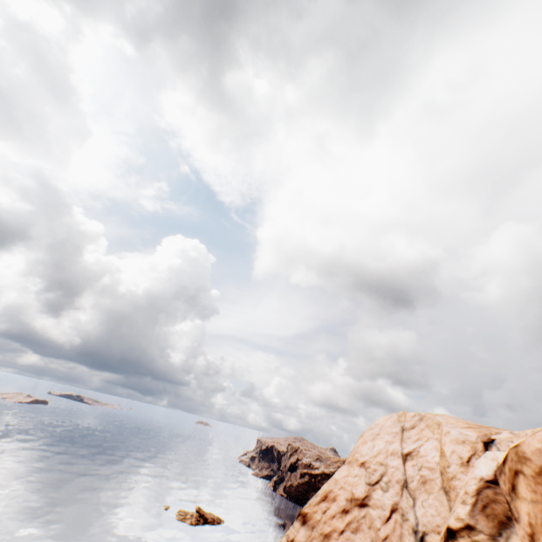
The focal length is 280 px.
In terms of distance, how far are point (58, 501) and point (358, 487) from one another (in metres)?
55.8

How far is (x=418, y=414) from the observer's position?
4197cm

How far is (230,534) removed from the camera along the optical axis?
181 ft

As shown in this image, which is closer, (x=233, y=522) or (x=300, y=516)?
(x=300, y=516)

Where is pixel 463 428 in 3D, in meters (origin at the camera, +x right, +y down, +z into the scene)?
(21.54, 17.94, 30.92)

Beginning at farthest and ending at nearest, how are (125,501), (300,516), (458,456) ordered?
(125,501) → (300,516) → (458,456)

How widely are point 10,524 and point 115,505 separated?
61.8ft

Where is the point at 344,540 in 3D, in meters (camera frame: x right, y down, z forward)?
(9.28, 34.47, 34.68)

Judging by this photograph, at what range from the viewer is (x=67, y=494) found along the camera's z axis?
5570 centimetres

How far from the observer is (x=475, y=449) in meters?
28.1

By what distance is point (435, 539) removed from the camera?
88.8 ft

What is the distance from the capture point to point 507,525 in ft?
46.6

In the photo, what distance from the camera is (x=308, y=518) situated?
4000 cm

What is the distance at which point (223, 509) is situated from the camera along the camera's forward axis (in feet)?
222

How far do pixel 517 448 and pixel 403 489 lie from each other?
103ft

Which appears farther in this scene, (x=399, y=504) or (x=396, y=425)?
(x=396, y=425)

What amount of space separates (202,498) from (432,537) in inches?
2542

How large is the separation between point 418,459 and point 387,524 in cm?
819

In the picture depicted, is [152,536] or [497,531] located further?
[152,536]

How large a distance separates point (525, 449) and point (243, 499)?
91.3m

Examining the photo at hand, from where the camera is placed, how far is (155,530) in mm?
49795

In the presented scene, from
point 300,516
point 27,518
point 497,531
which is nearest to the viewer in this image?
point 497,531

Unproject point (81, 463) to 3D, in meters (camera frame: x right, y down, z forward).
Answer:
(-52.47, 54.18, 76.02)
